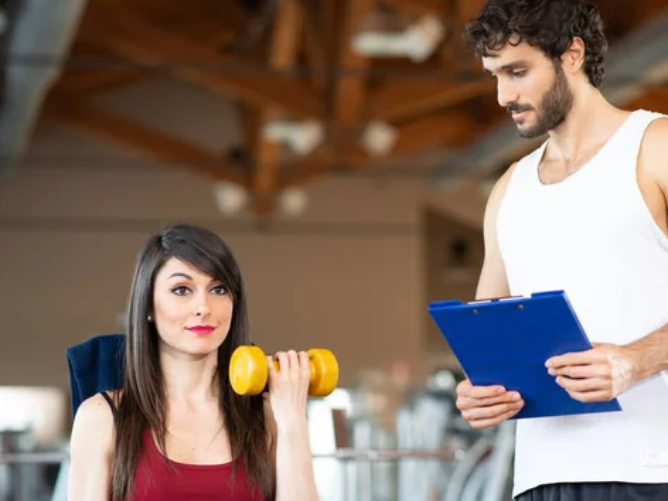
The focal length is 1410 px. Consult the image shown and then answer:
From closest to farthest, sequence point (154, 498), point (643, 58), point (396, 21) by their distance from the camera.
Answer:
point (154, 498)
point (396, 21)
point (643, 58)

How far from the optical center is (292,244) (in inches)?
699

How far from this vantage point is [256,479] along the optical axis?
212 cm

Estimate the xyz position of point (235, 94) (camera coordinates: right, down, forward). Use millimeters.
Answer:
(-838, -1333, 12065)

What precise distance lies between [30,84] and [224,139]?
22.9 ft

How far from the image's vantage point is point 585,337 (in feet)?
5.50

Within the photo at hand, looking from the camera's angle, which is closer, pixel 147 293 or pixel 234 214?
pixel 147 293

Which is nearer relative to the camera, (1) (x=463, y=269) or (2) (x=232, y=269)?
(2) (x=232, y=269)

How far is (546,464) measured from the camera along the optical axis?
1853 mm

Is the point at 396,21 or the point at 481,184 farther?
the point at 481,184

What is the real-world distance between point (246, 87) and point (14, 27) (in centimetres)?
279

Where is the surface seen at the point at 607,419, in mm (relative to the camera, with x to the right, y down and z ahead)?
(353, 218, 1816)

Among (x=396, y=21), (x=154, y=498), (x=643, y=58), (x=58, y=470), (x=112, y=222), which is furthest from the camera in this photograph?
(x=112, y=222)

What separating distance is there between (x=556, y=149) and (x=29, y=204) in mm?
15584

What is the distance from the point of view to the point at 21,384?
16897 millimetres

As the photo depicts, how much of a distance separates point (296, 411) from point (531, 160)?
499 millimetres

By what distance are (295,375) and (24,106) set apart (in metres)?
10.1

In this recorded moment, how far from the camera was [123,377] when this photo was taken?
2.28 metres

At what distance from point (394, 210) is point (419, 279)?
3.10ft

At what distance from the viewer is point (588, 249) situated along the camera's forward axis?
183 centimetres

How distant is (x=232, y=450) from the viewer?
2.13 meters

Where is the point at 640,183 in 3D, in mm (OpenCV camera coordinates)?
(397, -87, 1825)

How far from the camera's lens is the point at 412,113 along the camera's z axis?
15892 mm
